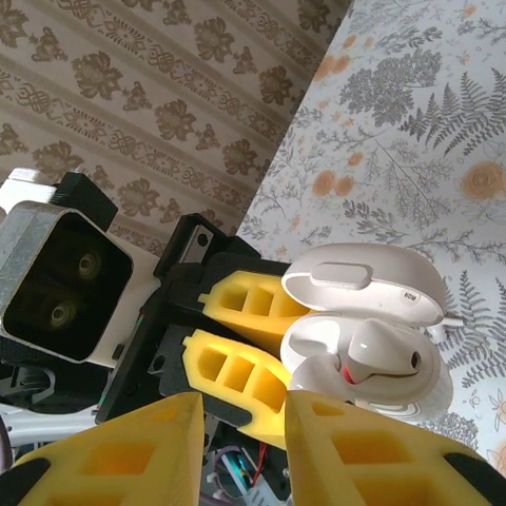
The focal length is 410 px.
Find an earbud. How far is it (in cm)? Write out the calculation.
Pixel: (380, 350)
Opposite edges: (347, 353), (411, 344)
Size in the image = √((411 - 347)² + (353 - 344)²) = 65 px
Actual size ≈ 1.5 cm
Depth = focal length × actual size / size in the image = 410 × 1.5 / 65 = 9.5 cm
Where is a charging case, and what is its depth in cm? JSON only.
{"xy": [356, 284], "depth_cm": 10.0}
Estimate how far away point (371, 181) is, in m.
0.51
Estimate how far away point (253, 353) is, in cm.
13.5
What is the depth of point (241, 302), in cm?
15.3
